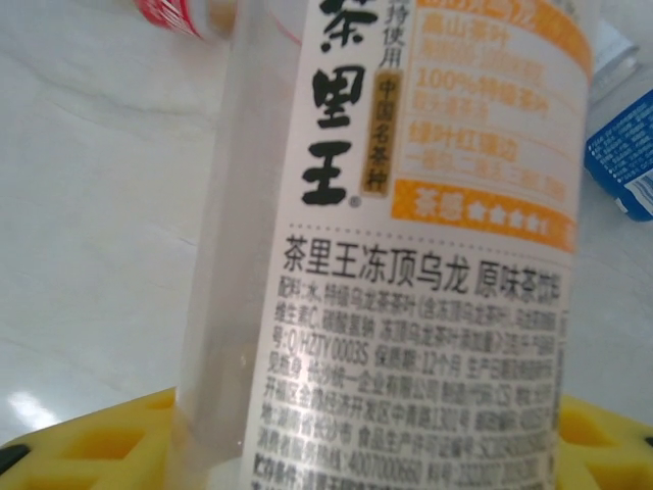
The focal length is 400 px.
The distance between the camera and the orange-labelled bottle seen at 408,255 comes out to 53 mm.
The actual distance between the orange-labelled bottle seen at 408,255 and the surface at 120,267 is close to 199 mm.
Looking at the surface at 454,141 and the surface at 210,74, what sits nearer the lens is the surface at 454,141.
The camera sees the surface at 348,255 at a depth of 54 mm.
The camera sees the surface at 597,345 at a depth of 195 mm.
